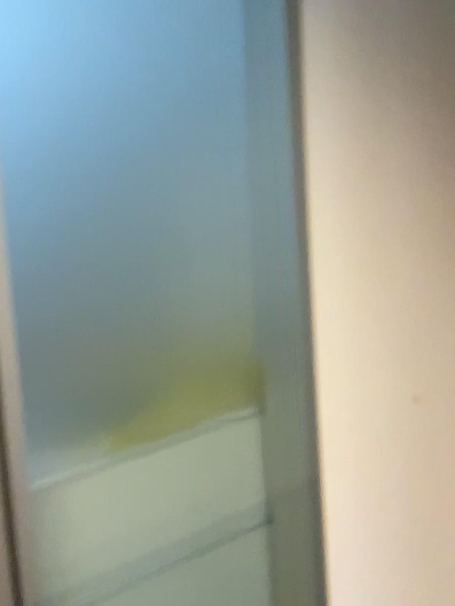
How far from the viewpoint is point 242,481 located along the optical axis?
1191mm

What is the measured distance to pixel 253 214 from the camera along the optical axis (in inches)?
44.6

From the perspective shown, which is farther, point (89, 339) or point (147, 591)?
point (147, 591)

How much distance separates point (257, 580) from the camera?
1.26 m

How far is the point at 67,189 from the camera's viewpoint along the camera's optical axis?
97cm

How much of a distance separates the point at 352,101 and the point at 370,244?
21 centimetres

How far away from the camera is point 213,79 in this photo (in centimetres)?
108

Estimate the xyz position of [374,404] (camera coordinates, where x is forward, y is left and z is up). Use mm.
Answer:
(1234, -228, -158)

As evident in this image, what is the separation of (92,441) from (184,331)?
0.19 metres

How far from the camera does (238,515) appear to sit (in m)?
1.19

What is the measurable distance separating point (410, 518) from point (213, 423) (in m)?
0.41

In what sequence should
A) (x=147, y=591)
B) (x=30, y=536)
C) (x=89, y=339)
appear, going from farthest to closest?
(x=147, y=591), (x=89, y=339), (x=30, y=536)

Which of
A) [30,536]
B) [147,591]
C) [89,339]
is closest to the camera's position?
[30,536]

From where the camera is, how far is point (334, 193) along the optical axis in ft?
3.66

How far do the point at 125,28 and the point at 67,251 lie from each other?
300 mm

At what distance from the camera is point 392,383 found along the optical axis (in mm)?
1244

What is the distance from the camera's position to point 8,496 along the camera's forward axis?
2.80 ft

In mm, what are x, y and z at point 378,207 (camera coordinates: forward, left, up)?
(1173, -226, 143)

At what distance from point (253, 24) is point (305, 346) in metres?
0.47

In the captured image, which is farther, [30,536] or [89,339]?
[89,339]

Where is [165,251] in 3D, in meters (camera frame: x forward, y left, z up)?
(1.07, 0.08, 0.07)

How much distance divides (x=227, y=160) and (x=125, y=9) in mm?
243
